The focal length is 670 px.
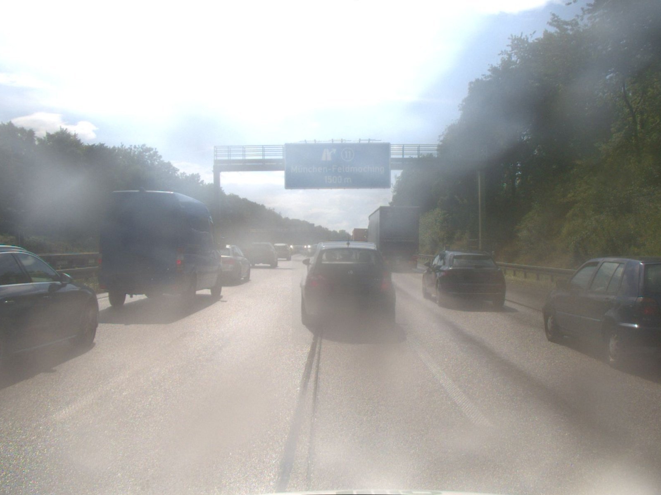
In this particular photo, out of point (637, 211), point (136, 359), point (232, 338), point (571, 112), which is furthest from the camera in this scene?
point (571, 112)

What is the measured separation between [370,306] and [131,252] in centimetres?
635

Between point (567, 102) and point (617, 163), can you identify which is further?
point (567, 102)

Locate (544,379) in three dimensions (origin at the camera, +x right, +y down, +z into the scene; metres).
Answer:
(2.52, 1.49, 7.80)

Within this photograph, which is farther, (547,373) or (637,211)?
(637,211)

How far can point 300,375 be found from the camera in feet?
25.7

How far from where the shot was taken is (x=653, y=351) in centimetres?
790

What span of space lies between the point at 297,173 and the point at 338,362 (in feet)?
139

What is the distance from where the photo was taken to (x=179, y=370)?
8.07 m

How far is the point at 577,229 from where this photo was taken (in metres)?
36.5

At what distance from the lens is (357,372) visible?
26.4ft

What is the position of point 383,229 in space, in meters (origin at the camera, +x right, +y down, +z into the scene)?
(3.38, -1.12, 42.50)

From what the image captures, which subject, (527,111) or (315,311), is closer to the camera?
(315,311)

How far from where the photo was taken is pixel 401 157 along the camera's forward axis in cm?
5047

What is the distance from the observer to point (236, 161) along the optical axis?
50892 mm

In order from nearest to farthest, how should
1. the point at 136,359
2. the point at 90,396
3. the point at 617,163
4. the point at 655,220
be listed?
the point at 90,396, the point at 136,359, the point at 655,220, the point at 617,163

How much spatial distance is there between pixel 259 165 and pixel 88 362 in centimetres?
4288

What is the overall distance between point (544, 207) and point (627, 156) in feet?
27.4

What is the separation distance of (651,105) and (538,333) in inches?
1412

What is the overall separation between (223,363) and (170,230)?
7.15m

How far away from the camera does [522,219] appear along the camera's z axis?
50928 mm

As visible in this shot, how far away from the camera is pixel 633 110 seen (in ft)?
120

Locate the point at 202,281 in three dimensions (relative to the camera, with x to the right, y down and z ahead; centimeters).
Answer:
(-328, 83, 1717)
